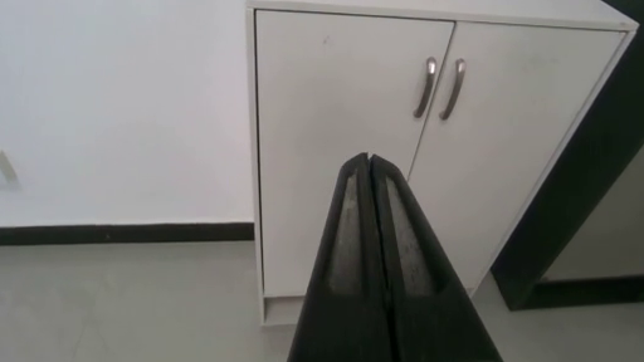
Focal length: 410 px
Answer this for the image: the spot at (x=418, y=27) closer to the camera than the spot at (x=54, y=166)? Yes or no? Yes.
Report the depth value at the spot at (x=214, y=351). 903 mm.
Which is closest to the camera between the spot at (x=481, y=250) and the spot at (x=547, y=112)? The spot at (x=547, y=112).
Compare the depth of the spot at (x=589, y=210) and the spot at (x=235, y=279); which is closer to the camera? The spot at (x=589, y=210).
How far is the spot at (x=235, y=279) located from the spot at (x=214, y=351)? 179 mm.
